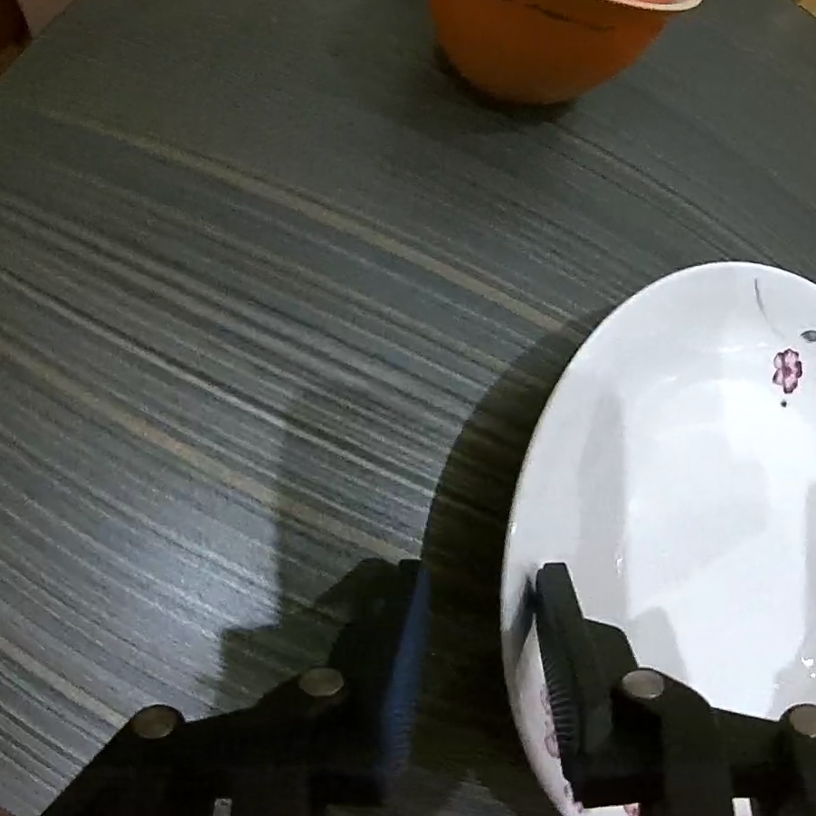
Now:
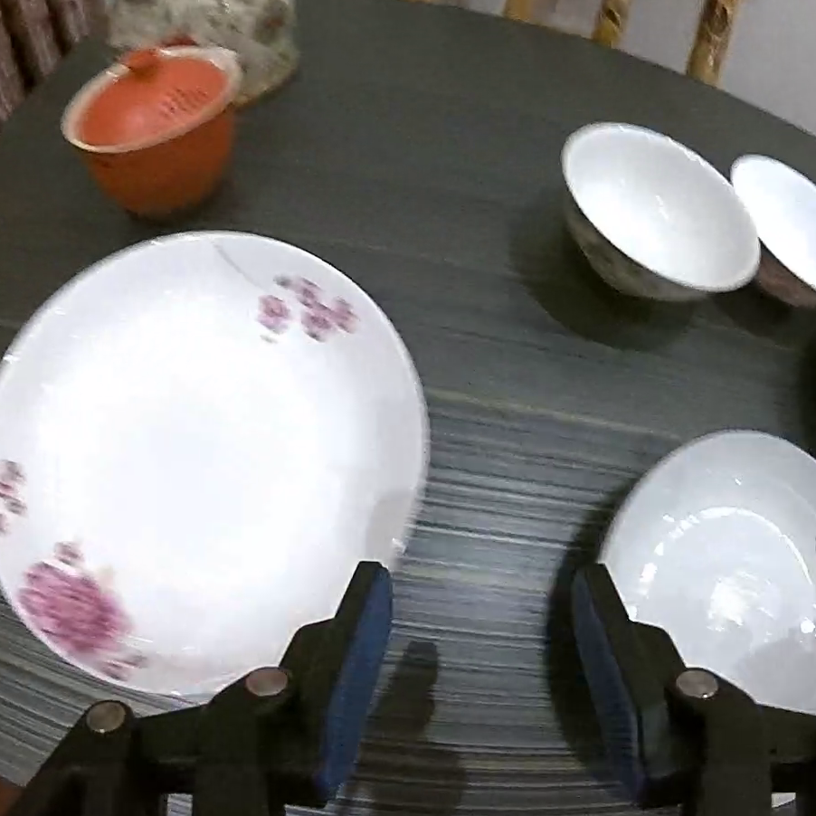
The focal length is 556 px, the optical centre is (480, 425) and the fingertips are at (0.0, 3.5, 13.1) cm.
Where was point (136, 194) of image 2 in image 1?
[513, 55]
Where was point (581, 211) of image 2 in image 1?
out of view
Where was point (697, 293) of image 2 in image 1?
out of view
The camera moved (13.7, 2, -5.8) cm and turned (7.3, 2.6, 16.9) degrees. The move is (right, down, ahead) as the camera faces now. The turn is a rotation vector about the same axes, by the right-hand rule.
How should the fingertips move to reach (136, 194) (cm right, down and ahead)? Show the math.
Match in image 1: (513, 55)
Lens distortion: too large to triangulate
Depth ≈ 21.1 cm
Right of the camera ≈ -16.4 cm
Down from the camera ≈ -11.0 cm
From the fingertips = (right, down, depth) − fingertips = (-16.4, -11.0, 21.1) − (0.0, 3.5, 13.1) = (-16.4, -14.5, 8.0) cm
Would the fingertips close on that exact spot? no
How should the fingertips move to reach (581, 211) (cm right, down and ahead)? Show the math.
Match in image 1: out of view, so can't triangulate
Depth ≈ 23.4 cm
Right of the camera ≈ 4.5 cm
Down from the camera ≈ -9.6 cm
From the fingertips = (right, down, depth) − fingertips = (4.5, -9.6, 23.4) − (0.0, 3.5, 13.1) = (4.5, -13.1, 10.3) cm
Would the fingertips close on that exact spot? no
